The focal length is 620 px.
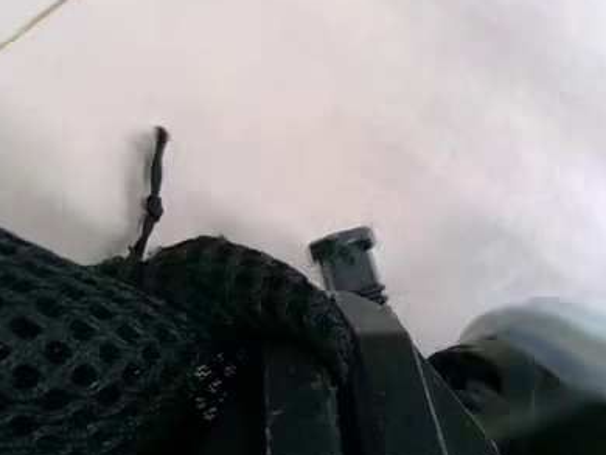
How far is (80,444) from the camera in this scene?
63 millimetres

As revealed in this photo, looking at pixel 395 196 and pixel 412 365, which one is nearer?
pixel 412 365

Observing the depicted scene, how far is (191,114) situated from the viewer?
0.220 meters

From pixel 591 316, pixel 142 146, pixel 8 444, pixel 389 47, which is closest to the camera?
pixel 8 444

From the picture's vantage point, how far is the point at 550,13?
0.325m

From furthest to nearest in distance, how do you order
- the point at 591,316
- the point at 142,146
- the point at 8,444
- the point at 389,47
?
the point at 389,47 → the point at 142,146 → the point at 591,316 → the point at 8,444

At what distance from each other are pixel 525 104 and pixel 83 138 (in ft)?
0.655

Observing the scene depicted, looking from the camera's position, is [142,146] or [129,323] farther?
[142,146]

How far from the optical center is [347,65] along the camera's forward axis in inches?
10.17

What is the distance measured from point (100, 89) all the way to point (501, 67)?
7.27 inches

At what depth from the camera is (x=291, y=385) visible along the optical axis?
0.066 metres

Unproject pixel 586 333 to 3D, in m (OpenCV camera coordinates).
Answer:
(0.049, 0.018, 0.108)

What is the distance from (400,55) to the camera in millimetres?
273

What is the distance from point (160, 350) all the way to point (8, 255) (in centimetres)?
2.0

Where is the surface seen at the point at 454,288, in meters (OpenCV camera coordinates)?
(0.058, 0.023, 0.238)

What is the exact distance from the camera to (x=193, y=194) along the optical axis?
20.8 cm

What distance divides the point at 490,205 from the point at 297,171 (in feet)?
0.286

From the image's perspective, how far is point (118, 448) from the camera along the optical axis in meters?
0.066

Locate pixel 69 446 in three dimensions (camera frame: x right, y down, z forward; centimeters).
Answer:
(-2.5, 2.3, 6.2)

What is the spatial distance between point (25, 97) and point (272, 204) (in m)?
0.090

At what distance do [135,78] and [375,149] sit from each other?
95 millimetres

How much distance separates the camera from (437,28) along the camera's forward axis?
11.33 inches
